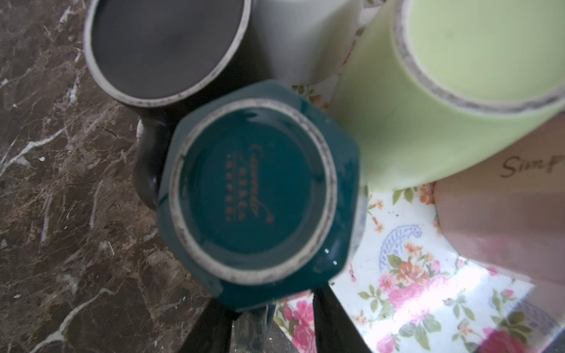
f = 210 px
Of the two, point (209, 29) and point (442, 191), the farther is point (442, 191).
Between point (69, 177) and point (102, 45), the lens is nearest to point (102, 45).
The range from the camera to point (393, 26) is 6.9 cm.
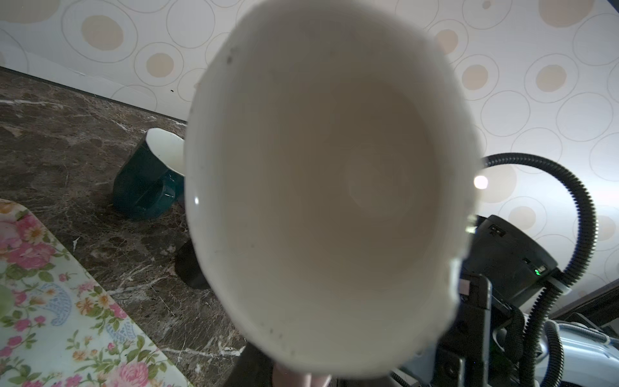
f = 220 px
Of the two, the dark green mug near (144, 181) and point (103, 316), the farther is the dark green mug near (144, 181).
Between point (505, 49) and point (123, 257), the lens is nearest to point (123, 257).
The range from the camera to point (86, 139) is 33.5 cm.
